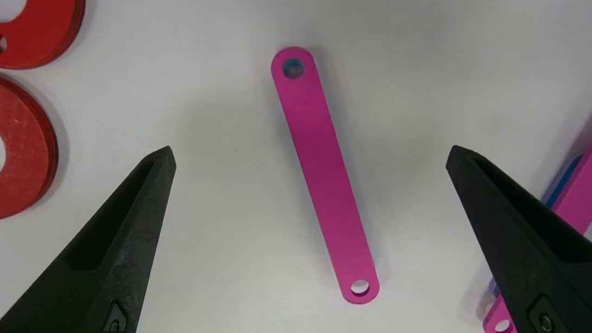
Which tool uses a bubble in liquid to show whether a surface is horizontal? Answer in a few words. A spirit level
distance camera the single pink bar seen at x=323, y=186 16.7 centimeters
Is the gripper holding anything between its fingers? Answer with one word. No
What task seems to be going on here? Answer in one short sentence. A gripper seems to be getting ready to pick up a flat pink strip.
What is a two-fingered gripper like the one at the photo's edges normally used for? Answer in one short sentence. It is used to grasp and move objects.
